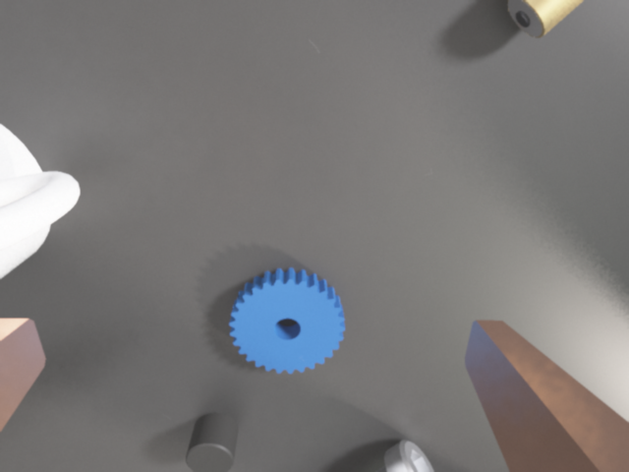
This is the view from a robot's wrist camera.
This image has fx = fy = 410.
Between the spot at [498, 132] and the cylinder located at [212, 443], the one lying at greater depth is the cylinder located at [212, 443].
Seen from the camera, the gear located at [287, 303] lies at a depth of 18.8 cm.
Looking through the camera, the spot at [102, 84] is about 15.6 cm away.
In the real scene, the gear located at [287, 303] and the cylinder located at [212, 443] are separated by 8.8 cm, point to point.
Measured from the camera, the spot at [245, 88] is 15.8 cm away.
